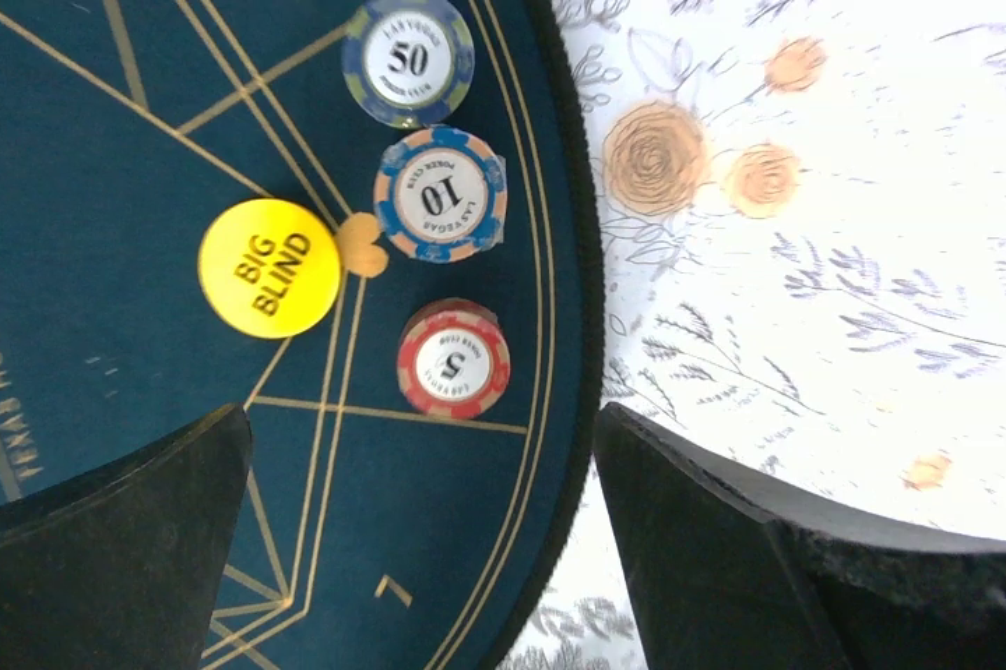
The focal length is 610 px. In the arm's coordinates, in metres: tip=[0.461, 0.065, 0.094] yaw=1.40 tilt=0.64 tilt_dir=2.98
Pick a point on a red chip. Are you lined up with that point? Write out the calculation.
Red chip: at (453, 355)
Going straight down, the gripper lands at: (424, 351)
Gap right in the image: about 0.010 m
Gap up in the image: about -0.001 m
Image right, in the arm's axes = (cos(yaw), sin(yaw)) = (cos(1.40), sin(1.40)) = (0.170, 0.985)
Image up, in the arm's axes = (-sin(yaw), cos(yaw)) = (-0.985, 0.170)
Move = gap right * image right + gap up * image up = 0.010 * (0.170, 0.985) + (-0.001) * (-0.985, 0.170) = (0.003, 0.010) m
Goal = tip + move = (0.461, 0.065) + (0.003, 0.010) = (0.464, 0.075) m
Distance to move = sqrt(0.003^2 + 0.010^2) = 0.010 m
Lined up (within 0.02 m)? 0.010 < 0.02, so yes
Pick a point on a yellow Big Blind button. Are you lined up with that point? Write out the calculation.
Yellow Big Blind button: at (271, 271)
Going straight down, the gripper lands at: (424, 351)
Gap right in the image: about -0.054 m
Gap up in the image: about 0.027 m
Image right, in the arm's axes = (cos(yaw), sin(yaw)) = (cos(1.40), sin(1.40)) = (0.170, 0.985)
Image up, in the arm's axes = (-sin(yaw), cos(yaw)) = (-0.985, 0.170)
Move = gap right * image right + gap up * image up = -0.054 * (0.170, 0.985) + 0.027 * (-0.985, 0.170) = (-0.036, -0.049) m
Goal = tip + move = (0.461, 0.065) + (-0.036, -0.049) = (0.425, 0.016) m
Distance to move = sqrt((-0.036)^2 + (-0.049)^2) = 0.061 m
Lined up (within 0.02 m)? 0.061 >= 0.02, so no
